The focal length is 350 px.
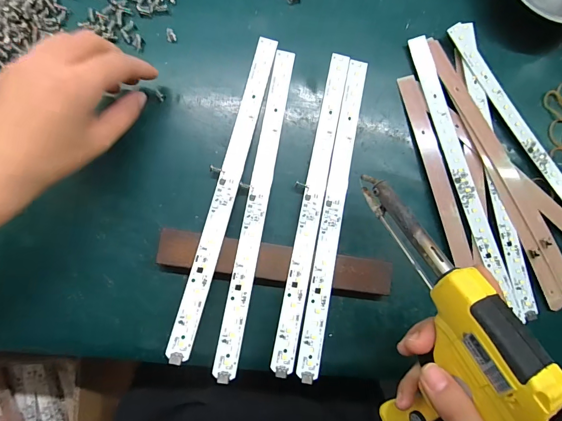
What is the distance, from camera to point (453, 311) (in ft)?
0.646

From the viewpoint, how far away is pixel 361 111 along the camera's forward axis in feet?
1.063

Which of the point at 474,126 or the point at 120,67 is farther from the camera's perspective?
the point at 474,126

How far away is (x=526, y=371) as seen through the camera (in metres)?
0.163

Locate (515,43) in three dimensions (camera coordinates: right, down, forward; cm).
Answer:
(24.9, -17.8, 34.7)

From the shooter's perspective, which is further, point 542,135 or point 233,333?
point 542,135

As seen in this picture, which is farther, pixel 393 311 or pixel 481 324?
pixel 393 311

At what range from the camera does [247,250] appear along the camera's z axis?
293 mm

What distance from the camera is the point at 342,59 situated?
32.8 cm

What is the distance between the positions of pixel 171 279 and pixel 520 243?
0.319 m

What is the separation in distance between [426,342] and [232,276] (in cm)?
15.3

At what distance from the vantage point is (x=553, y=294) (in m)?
0.308

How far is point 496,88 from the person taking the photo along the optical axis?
32.6 cm

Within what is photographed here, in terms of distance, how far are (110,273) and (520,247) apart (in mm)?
366

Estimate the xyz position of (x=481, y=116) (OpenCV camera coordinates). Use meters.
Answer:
(0.193, -0.091, 0.318)

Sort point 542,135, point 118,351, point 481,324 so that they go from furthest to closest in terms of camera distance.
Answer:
point 542,135 > point 118,351 > point 481,324

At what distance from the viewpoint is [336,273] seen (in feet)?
0.969

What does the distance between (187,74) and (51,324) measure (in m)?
0.238

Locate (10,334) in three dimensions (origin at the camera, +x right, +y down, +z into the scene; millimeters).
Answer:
(-209, 97, 294)

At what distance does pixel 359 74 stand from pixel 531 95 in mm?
187

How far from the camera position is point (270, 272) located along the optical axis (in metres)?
0.291

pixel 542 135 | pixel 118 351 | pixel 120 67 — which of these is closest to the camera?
pixel 120 67

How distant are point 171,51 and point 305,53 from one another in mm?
122
